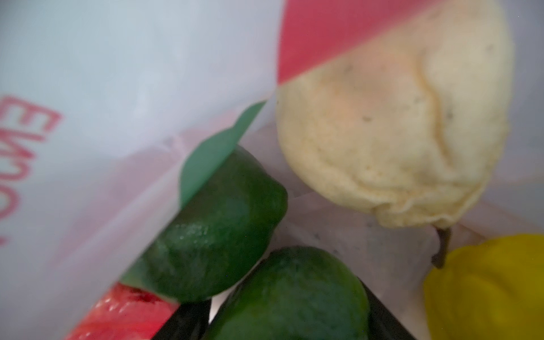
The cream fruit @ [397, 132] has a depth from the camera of 0.049 m.
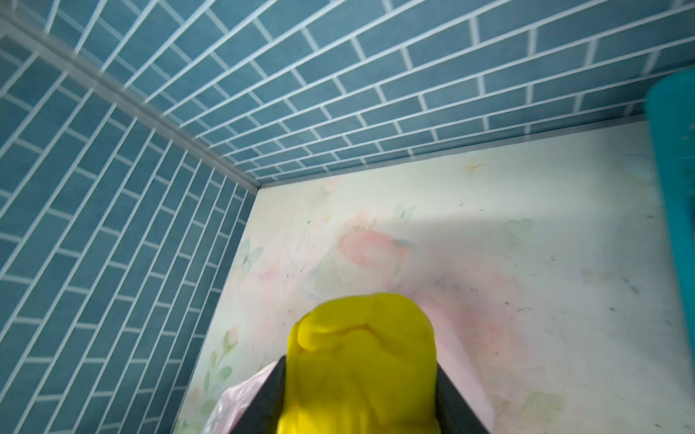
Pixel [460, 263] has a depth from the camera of 0.404 m.
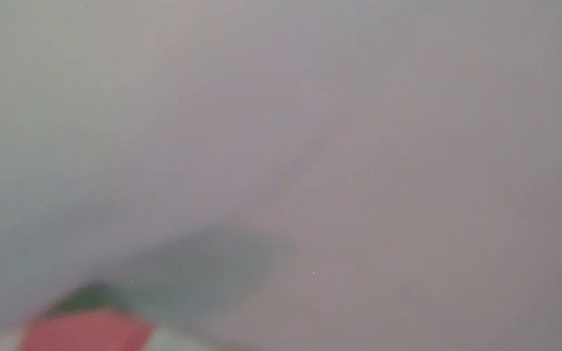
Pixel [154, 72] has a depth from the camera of 0.227 m.
